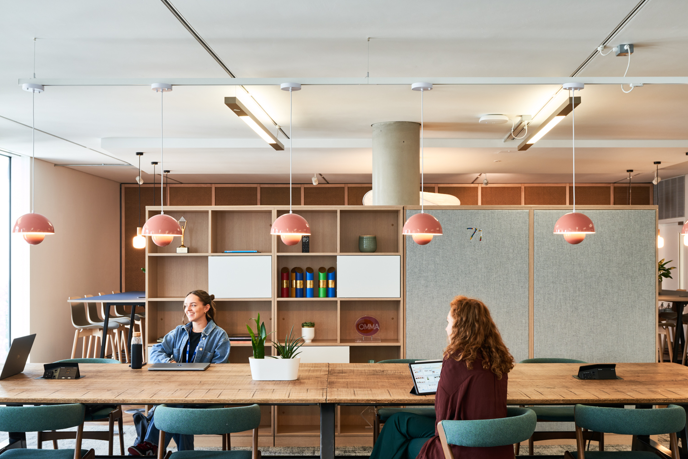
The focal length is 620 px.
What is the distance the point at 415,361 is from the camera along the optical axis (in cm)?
394

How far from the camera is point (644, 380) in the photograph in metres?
3.90

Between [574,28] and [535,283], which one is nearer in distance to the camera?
[574,28]

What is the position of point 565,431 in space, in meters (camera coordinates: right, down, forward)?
(1.69, 1.54, 4.66)

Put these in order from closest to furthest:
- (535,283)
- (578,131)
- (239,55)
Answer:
(239,55) < (535,283) < (578,131)

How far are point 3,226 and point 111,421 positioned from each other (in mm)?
5462

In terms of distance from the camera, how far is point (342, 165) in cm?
964

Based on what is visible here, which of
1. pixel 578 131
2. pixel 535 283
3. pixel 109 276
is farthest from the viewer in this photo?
pixel 109 276

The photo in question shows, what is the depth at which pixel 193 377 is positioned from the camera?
13.1 feet

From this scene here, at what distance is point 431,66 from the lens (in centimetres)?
470

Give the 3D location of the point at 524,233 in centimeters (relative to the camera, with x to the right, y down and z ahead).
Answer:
(170, 4, 585)

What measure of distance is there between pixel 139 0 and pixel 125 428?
393cm

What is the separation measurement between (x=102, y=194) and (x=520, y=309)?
8.26 meters

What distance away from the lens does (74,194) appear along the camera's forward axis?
1021 centimetres

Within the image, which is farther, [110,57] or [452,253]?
[452,253]

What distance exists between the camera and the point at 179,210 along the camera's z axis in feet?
19.9

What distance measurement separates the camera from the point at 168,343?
4.74 meters

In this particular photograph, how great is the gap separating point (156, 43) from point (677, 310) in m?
7.58

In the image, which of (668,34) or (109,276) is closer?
(668,34)

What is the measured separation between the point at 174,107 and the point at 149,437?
10.6 ft

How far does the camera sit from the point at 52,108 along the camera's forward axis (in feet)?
20.3

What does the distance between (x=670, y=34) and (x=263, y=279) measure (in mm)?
3838

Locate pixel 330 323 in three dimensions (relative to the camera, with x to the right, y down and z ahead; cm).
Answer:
(-13, 93, 612)
